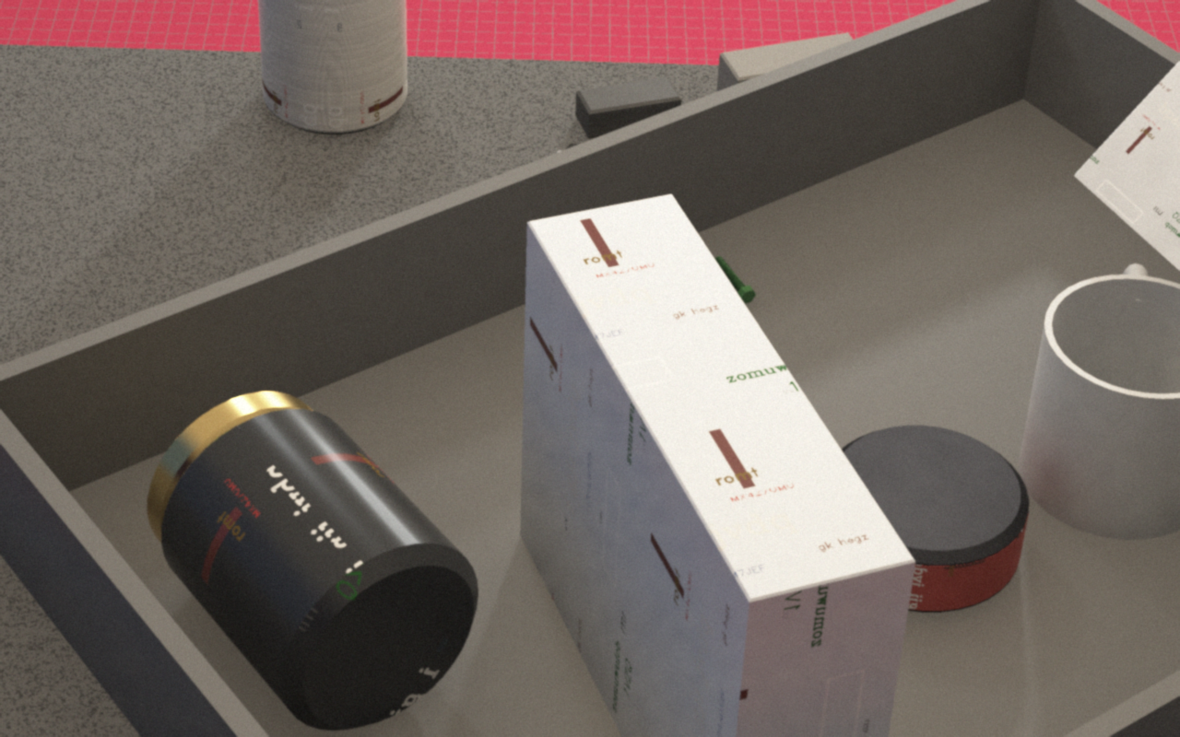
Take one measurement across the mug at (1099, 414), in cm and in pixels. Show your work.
Physical span ≈ 11.1 cm
Edge pixels: (1099, 276), (1099, 535)
Span in pixels = 535 - 276 = 259 px
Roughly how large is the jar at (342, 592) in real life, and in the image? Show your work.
Physical span ≈ 13.9 cm
Edge pixels: (197, 418), (426, 692)
Span in pixels = √((426 - 197)² + (692 - 418)²) = 357 px
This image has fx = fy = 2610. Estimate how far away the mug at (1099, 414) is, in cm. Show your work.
Distance from the camera = focal length × physical span / span in pixels = 2610 × 11.1 / 259 = 111.9 cm
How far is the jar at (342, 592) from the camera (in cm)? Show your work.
Distance from the camera = focal length × physical span / span in pixels = 2610 × 13.9 / 357 = 101.6 cm
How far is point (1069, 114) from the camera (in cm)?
134.0
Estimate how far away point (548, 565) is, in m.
1.062
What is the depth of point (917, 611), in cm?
106.4
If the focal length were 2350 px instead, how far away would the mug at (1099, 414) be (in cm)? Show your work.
Distance from the camera = focal length × physical span / span in pixels = 2350 × 11.1 / 259 = 100.7 cm
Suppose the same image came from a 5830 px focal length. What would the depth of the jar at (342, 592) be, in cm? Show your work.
Distance from the camera = focal length × physical span / span in pixels = 5830 × 13.9 / 357 = 227.0 cm
